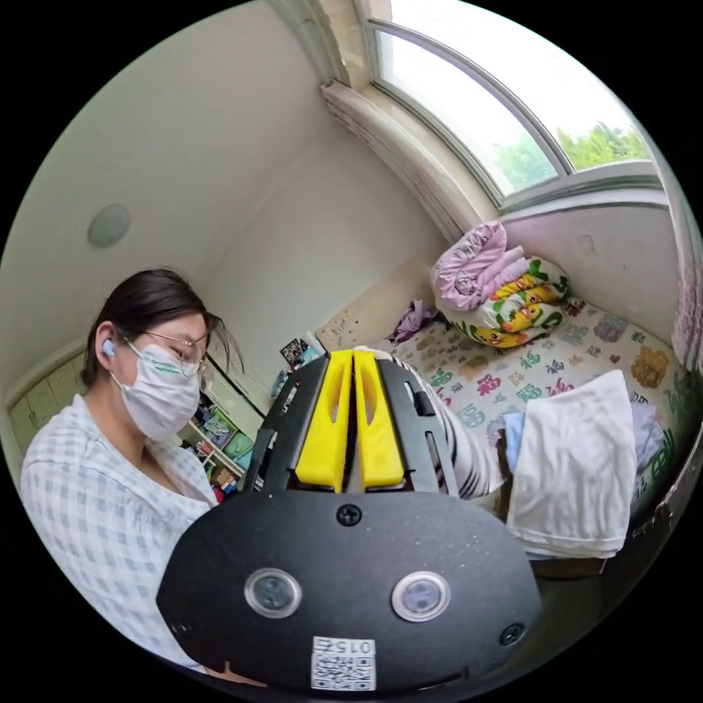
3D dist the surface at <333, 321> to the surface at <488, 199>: 1.9m.
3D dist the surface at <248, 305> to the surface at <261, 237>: 0.9m.
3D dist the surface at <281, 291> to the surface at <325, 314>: 0.6m.
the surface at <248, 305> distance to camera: 2.3m.
